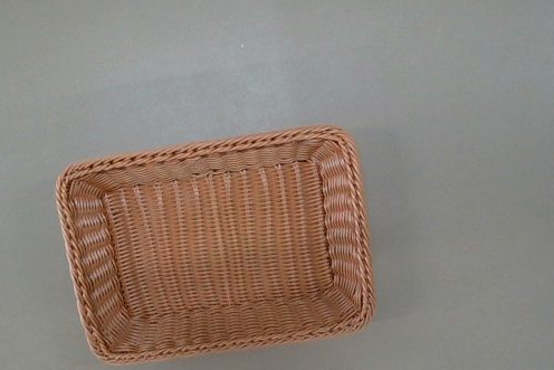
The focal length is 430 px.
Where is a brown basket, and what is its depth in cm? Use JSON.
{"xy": [226, 244], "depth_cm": 55.7}
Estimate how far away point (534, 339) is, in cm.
57.3
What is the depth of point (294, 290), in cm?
56.3
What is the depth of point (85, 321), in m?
0.499
